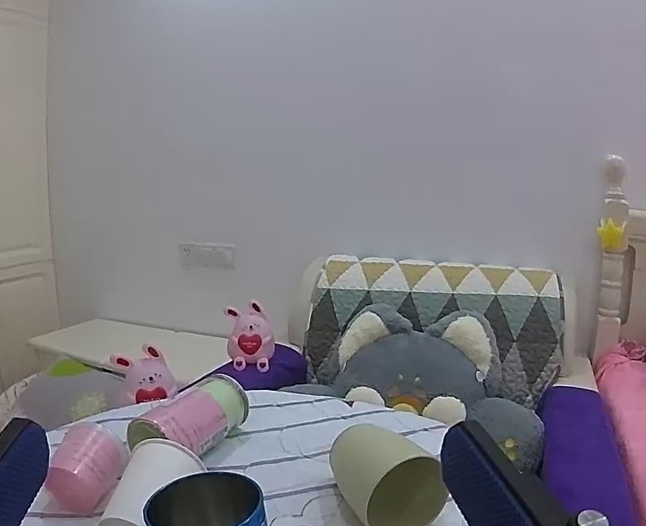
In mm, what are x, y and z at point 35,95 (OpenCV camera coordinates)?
(-1351, -843, 1874)

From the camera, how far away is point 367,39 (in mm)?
1300

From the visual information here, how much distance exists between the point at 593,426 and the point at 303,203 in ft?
3.424

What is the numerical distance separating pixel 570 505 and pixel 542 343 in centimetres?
52.3

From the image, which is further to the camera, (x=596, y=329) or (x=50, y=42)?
(x=50, y=42)

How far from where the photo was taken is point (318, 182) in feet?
4.718

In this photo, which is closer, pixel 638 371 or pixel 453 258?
pixel 638 371

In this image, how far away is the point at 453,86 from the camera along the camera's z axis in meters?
1.225

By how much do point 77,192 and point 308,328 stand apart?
1.334m

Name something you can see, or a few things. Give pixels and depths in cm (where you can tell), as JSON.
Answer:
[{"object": "white paper cup", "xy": [144, 488]}, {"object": "grey cat cushion", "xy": [420, 371], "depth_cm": 100.1}, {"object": "pink cup", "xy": [88, 467], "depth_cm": 34.5}, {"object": "pink-and-green canister", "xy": [195, 417], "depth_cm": 44.2}, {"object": "pale green cup", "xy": [393, 482]}]

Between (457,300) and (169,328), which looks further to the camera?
(169,328)

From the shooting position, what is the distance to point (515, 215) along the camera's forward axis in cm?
121.2

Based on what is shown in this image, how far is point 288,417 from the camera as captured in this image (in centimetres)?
55.7

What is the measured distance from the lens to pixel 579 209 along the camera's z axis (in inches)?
44.73

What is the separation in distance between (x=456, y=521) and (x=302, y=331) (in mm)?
956

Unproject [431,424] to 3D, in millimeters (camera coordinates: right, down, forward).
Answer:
(136, 190, 536)

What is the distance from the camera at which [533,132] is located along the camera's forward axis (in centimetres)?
115.7

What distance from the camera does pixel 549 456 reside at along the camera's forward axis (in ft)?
2.340
